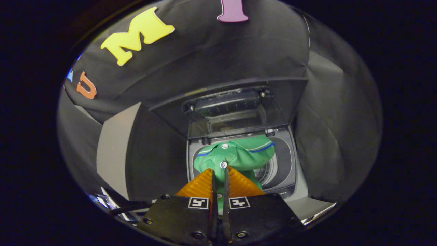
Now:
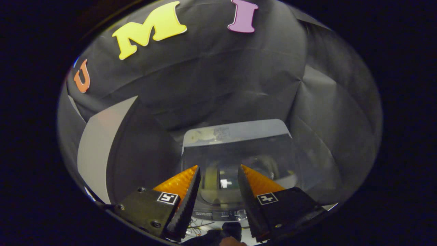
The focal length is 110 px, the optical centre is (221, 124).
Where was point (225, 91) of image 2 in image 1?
[230, 79]
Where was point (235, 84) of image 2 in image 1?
[239, 72]
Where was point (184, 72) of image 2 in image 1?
[185, 67]
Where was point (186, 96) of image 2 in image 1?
[192, 88]
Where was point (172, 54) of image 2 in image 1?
[168, 52]
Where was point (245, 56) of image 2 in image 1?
[244, 43]
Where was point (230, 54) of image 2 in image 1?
[228, 43]
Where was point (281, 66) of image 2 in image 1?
[283, 51]
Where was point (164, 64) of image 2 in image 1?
[163, 62]
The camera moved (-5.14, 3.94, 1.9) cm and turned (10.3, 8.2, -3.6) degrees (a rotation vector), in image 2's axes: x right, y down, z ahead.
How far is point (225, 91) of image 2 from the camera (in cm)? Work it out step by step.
In image 1: (230, 79)
Lens distortion: too large to triangulate
Estimated depth ≈ 73.7 cm
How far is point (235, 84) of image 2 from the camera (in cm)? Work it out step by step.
In image 1: (239, 72)
Lens distortion: too large to triangulate
Estimated depth ≈ 68.8 cm
